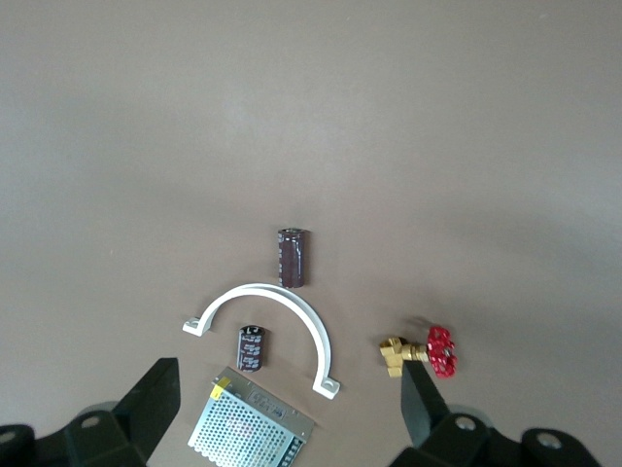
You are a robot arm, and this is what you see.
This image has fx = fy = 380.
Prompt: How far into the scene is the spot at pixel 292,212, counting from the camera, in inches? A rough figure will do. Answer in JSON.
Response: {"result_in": 17}

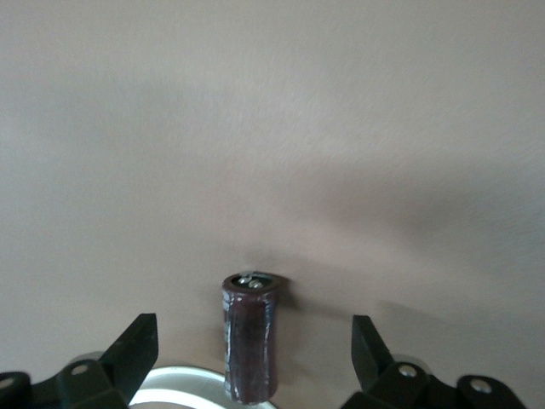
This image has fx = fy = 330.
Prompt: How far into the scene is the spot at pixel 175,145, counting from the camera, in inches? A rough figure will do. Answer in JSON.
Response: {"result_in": 7}

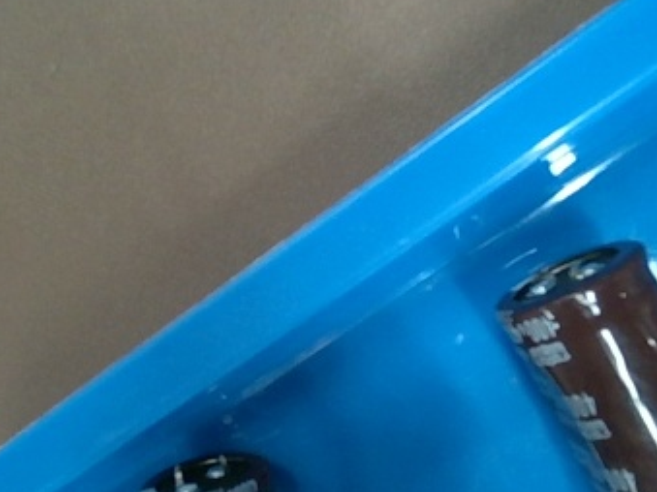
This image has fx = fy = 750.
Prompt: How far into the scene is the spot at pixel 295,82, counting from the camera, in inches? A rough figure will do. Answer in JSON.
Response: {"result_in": 6}

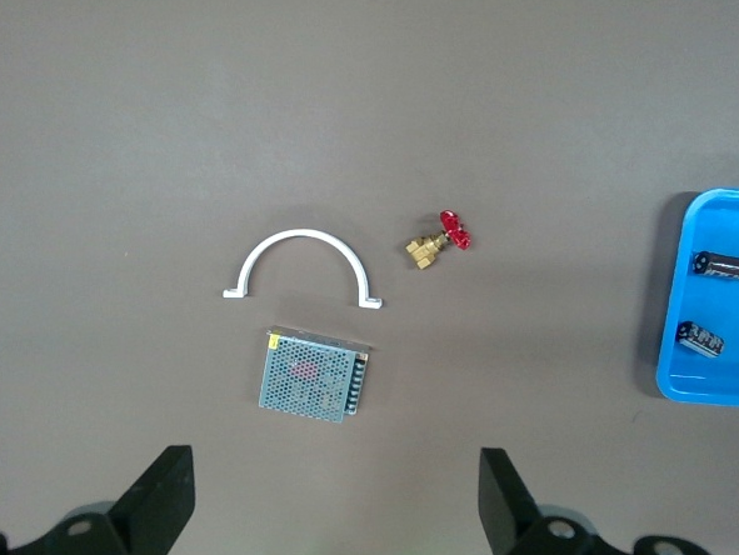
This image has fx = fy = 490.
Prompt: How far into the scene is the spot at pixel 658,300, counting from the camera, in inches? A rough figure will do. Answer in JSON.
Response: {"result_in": 24}

